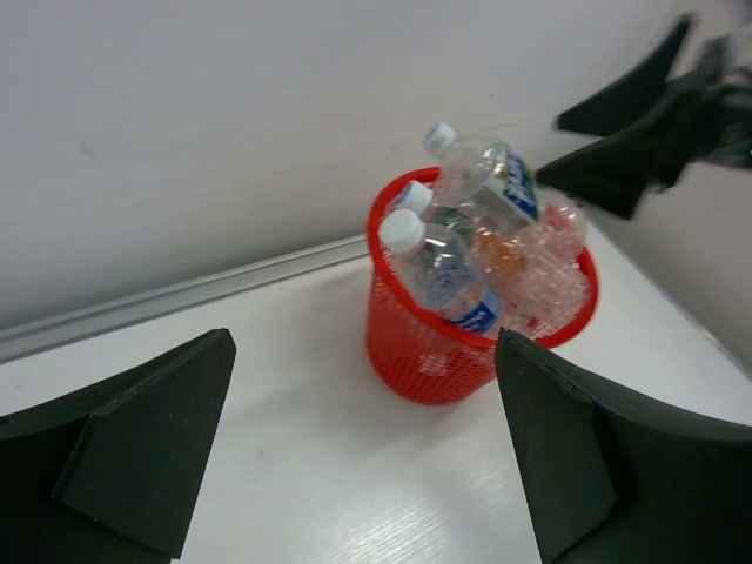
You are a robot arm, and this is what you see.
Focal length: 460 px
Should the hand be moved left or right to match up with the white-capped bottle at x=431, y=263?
Right!

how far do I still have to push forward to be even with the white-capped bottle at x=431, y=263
Approx. 0.168 metres.

